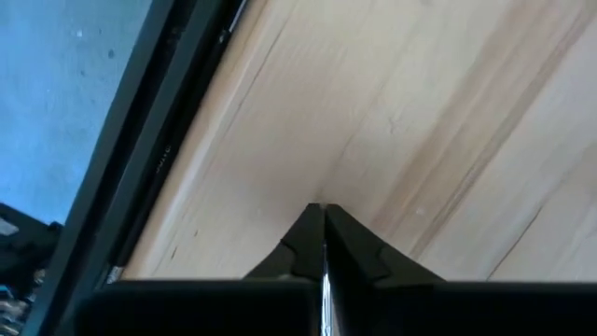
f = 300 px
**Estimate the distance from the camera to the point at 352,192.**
Approximately 3.9 inches.

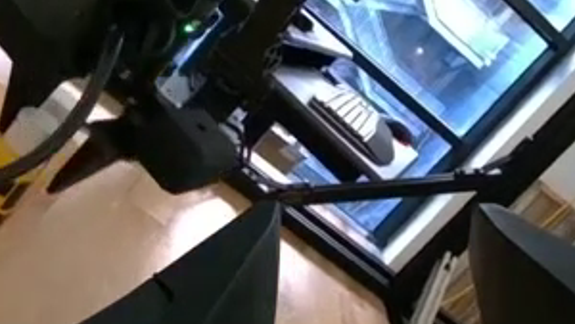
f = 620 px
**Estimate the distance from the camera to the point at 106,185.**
Approximately 23.5 inches.

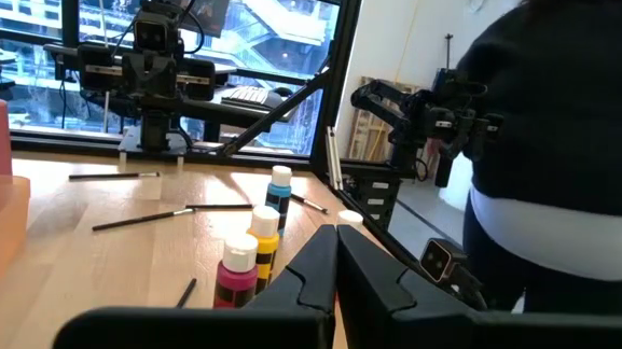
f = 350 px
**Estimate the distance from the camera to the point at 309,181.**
Approximately 30.2 inches.

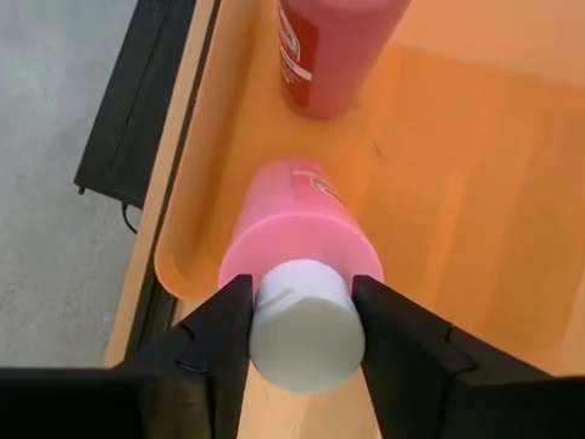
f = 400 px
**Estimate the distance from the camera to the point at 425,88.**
Approximately 10.0 inches.

